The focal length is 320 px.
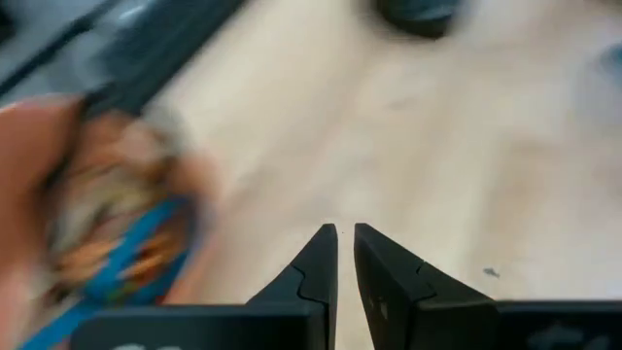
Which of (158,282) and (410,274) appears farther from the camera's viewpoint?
(158,282)

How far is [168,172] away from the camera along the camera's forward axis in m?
0.226

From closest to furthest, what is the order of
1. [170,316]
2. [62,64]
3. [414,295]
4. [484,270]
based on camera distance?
[170,316] < [414,295] < [484,270] < [62,64]

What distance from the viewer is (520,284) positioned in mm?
251

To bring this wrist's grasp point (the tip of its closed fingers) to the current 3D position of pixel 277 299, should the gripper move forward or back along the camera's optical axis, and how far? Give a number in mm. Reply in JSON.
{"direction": "back", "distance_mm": 51}

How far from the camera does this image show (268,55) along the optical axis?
1.046 ft

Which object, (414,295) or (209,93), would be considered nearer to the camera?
(414,295)

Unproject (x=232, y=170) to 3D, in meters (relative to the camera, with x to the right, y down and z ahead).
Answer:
(-0.068, -0.006, 0.266)

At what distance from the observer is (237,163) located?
0.269 metres

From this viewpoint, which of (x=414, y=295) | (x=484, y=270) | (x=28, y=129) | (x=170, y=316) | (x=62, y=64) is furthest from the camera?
(x=62, y=64)

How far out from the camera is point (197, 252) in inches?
9.11

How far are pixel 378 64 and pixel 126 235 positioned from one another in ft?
0.904

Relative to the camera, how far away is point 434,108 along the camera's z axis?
1.025 ft

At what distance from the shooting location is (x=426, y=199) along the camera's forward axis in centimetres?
27.2

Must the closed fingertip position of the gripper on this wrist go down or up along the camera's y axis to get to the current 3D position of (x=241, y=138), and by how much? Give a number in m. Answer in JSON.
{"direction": "up", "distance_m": 0.054}

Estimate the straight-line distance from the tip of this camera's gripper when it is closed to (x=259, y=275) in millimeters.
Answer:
145

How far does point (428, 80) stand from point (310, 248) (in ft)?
0.973

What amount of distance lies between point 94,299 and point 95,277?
0.53 inches

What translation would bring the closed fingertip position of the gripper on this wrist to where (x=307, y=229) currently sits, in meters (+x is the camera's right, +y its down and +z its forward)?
(-0.015, 0.022, 0.142)

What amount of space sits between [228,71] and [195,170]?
0.355 feet

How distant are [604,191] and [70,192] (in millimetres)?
451

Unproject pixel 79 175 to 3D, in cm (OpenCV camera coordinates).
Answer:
(-16.5, -0.2, 21.9)

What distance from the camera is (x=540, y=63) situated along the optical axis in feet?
1.156

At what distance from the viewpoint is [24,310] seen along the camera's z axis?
0.198m

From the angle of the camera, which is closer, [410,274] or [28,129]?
[410,274]

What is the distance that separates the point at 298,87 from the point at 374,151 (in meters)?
0.097

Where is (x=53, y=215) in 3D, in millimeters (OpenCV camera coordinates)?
(-177, 25, 212)
